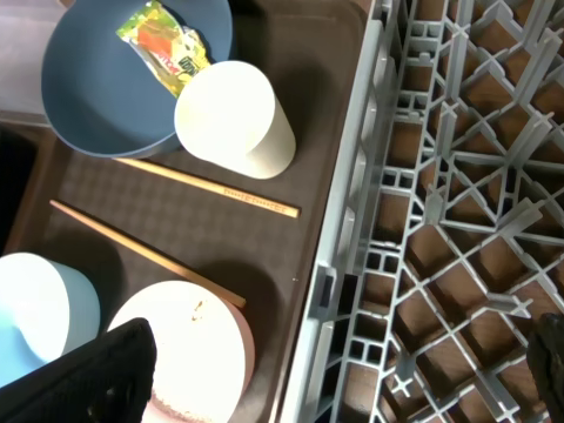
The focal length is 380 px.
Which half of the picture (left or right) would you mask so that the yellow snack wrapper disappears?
left
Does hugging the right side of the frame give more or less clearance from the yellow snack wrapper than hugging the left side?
more
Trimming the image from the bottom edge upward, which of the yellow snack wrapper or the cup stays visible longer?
the yellow snack wrapper
